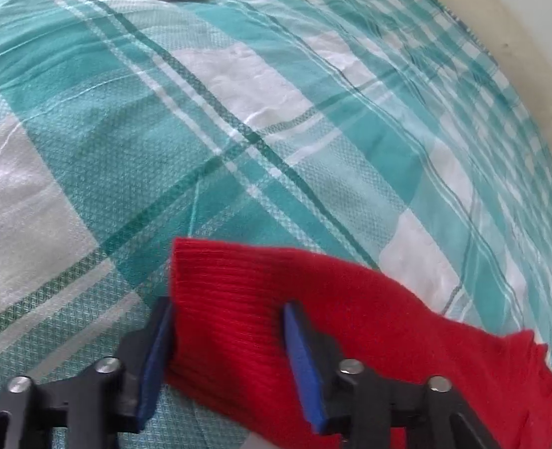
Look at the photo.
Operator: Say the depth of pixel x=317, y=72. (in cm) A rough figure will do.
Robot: 24 cm
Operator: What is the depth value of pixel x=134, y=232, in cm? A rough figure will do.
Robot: 11 cm
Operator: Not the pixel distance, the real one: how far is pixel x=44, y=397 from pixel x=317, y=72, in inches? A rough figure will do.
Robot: 11 in
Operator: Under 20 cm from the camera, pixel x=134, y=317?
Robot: yes
